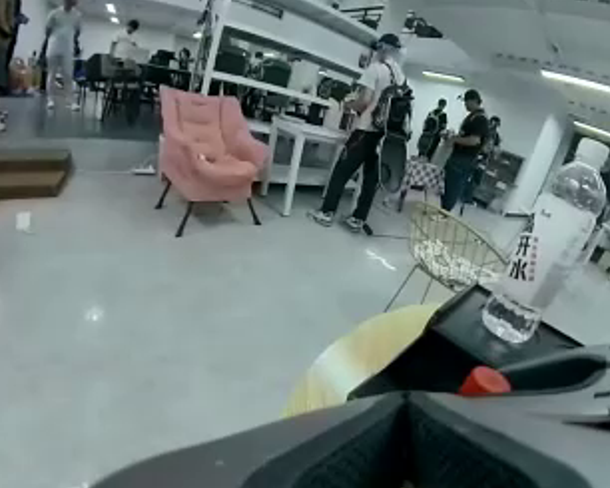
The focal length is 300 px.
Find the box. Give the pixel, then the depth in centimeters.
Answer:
(421, 361), 28.5 centimeters

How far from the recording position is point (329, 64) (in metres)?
2.88

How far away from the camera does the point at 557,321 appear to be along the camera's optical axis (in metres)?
1.83

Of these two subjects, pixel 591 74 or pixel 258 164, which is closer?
pixel 258 164

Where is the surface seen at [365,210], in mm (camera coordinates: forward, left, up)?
(2499, -503, 290)

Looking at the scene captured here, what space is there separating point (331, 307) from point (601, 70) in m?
4.72

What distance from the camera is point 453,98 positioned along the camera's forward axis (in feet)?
15.28

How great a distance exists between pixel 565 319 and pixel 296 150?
8.820ft

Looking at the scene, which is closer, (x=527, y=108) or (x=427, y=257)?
(x=427, y=257)

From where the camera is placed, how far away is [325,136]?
2459 millimetres

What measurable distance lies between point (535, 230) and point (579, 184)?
62 millimetres

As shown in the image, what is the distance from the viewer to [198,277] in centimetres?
164.9

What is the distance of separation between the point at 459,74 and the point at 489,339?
586.9 cm

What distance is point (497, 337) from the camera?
275 mm

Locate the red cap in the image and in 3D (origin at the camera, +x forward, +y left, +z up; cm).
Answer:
[485, 383], at (16.1, -11.3, -9.4)

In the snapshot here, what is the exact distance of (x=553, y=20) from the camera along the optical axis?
2143mm

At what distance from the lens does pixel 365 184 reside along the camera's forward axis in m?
2.41

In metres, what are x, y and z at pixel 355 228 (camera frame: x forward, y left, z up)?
(2.587, -0.433, 0.140)
